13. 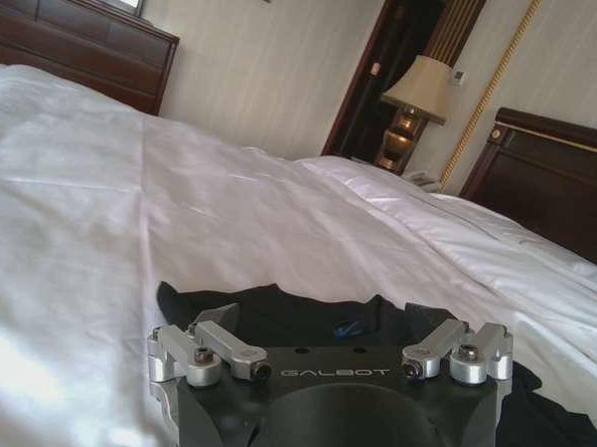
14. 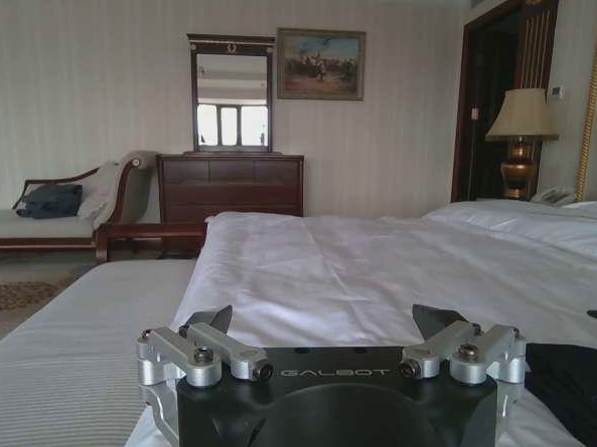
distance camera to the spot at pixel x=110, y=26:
3.269 m
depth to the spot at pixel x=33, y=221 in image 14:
2.793 m
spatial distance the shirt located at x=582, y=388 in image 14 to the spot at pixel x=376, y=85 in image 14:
3.523 m
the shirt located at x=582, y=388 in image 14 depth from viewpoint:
0.472 m
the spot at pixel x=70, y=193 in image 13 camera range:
0.535 m
